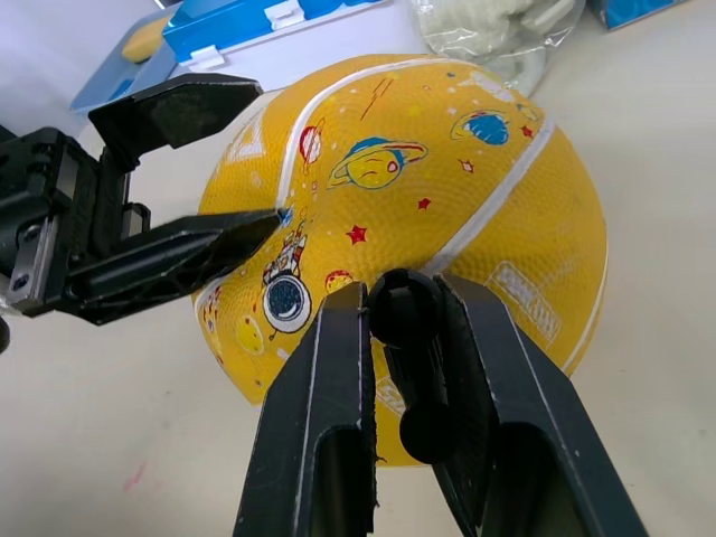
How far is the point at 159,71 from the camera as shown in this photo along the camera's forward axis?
24.19 inches

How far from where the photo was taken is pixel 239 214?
0.460 feet

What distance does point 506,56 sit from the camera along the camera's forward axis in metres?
0.302

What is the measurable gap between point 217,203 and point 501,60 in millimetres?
243

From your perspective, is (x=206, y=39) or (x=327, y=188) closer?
(x=327, y=188)

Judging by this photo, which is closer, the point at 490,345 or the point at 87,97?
the point at 490,345

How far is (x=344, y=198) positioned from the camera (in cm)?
12.1

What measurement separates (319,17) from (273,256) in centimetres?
32.6

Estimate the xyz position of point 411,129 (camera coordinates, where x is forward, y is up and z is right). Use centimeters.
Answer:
(12.5, 4.0, 1.7)

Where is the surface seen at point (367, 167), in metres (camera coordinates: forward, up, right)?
(0.122, 0.028, 0.004)

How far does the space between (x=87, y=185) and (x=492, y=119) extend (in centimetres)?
14.9

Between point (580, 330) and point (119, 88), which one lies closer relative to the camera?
point (580, 330)

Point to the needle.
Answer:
[405,314]

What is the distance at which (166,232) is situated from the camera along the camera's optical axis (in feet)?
0.456

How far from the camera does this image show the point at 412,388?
8.8cm

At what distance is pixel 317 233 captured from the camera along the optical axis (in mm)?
122

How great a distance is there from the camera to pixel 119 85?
691 millimetres

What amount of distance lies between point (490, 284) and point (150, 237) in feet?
0.344
